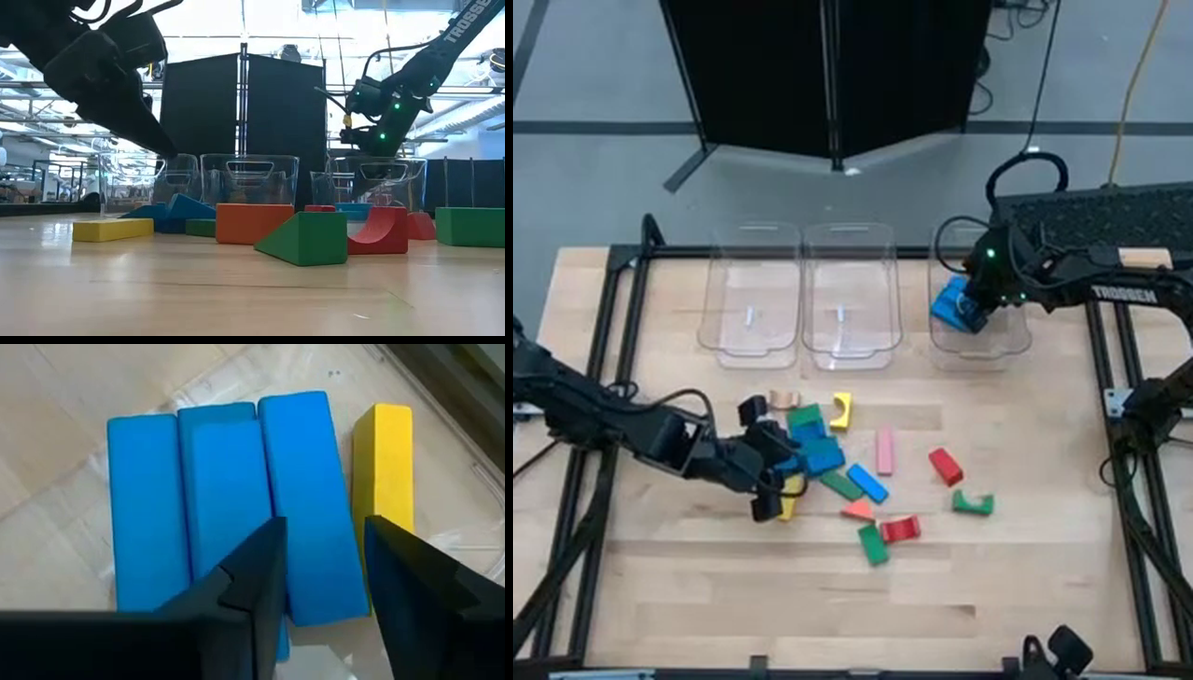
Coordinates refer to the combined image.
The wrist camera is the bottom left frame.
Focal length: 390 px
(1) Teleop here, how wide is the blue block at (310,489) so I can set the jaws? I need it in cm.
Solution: Close to 2.5 centimetres.
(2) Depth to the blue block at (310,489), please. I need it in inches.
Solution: 5.1 inches.
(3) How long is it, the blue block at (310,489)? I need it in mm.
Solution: Estimated 76 millimetres.
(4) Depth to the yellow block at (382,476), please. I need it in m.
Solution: Looks like 0.142 metres.
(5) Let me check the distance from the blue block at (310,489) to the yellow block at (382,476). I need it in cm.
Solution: ~3.0 centimetres
